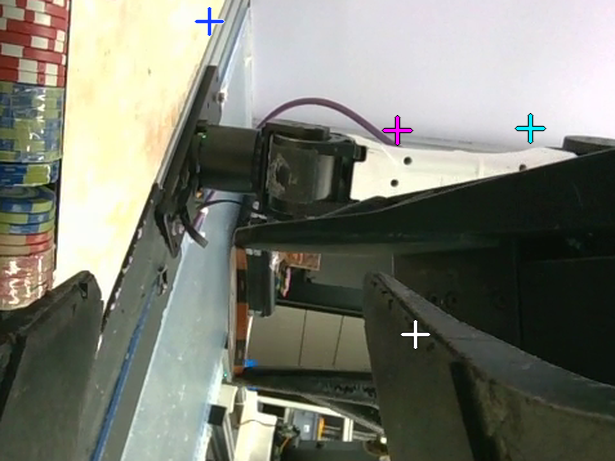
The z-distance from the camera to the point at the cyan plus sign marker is 0.83 meters.
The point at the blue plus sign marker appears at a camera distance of 0.54 meters.
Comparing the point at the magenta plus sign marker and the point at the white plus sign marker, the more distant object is the point at the magenta plus sign marker.
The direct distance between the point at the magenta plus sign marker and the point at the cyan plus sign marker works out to 0.18 meters.
